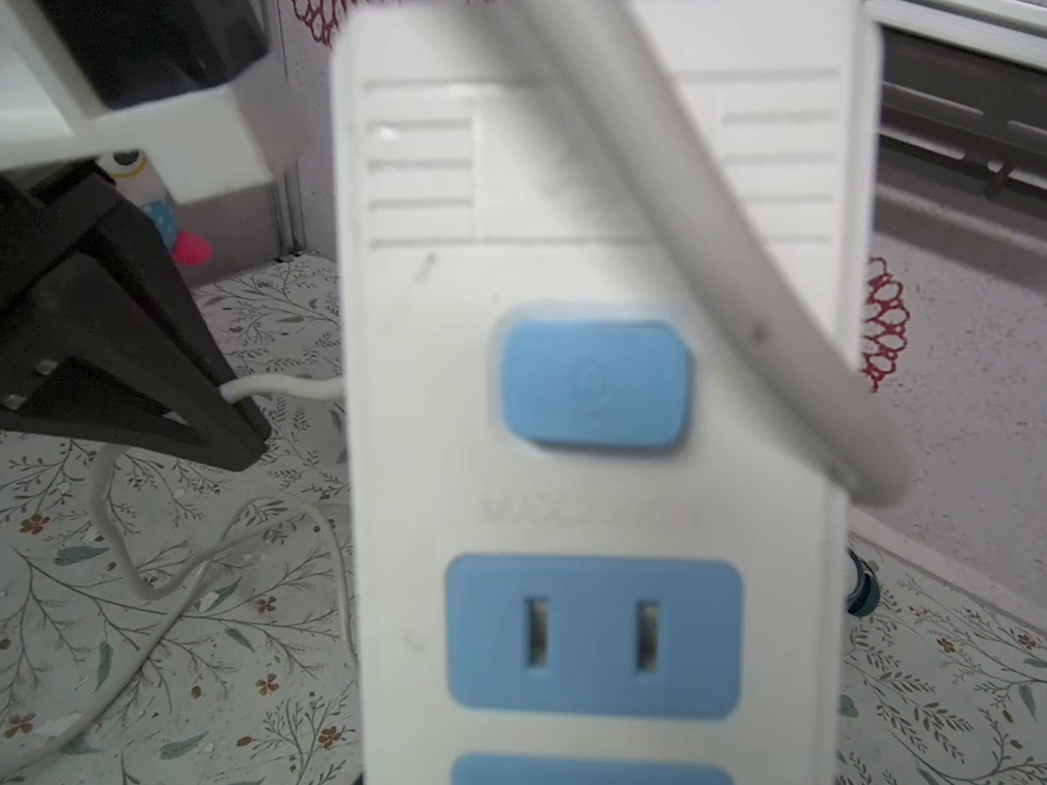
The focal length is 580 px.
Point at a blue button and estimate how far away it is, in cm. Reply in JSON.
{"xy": [597, 379], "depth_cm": 5.8}
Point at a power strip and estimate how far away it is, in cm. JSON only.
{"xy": [603, 512], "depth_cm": 6.1}
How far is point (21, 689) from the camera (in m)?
0.37
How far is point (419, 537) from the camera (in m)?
0.06
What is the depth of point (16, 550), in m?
0.43
